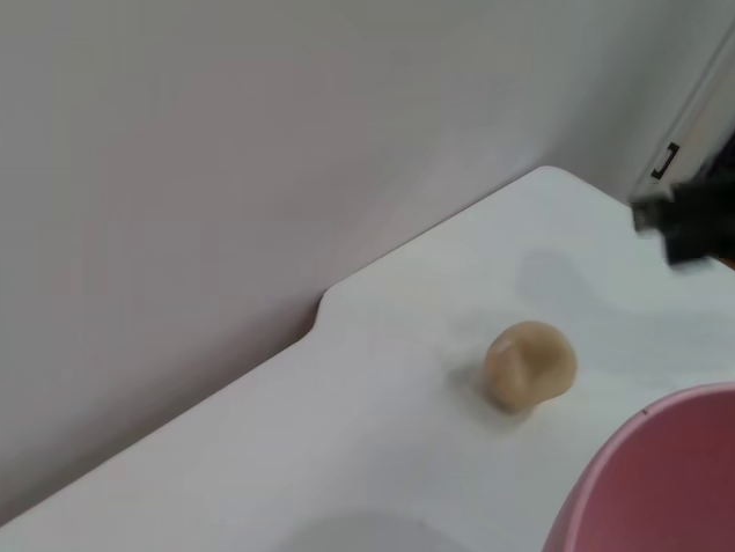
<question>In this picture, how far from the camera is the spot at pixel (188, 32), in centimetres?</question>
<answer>It's about 28.3 cm away.</answer>
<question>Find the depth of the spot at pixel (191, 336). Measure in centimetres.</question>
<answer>It's roughly 41.4 cm from the lens.</answer>
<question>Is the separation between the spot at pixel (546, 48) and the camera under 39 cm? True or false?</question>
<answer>False</answer>
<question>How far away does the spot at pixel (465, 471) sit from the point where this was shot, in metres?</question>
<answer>0.429 m.</answer>
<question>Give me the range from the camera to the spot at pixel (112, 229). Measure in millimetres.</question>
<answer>Close to 313 mm.</answer>
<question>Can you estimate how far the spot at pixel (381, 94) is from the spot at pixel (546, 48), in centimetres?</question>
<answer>Close to 23.1 cm.</answer>
